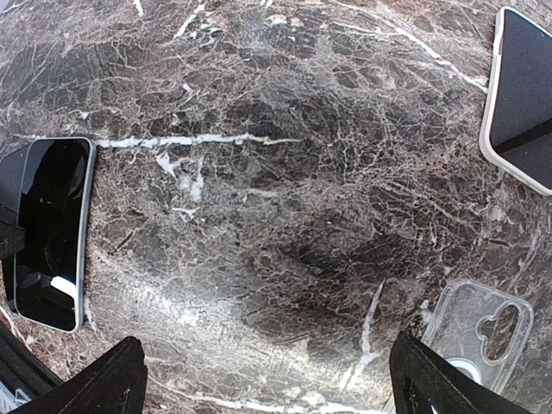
Prompt: Can you tell if the spot at pixel (503, 272) is more than 9.2 cm away from the camera? (Y/N)
Response: Y.

Prompt: Can you tell how much farther the camera is from the spot at pixel (450, 188) than from the spot at pixel (430, 366)?
Response: 8.8 cm behind.

Prompt: distance from camera to the spot at pixel (126, 334)?
Response: About 17.6 cm.

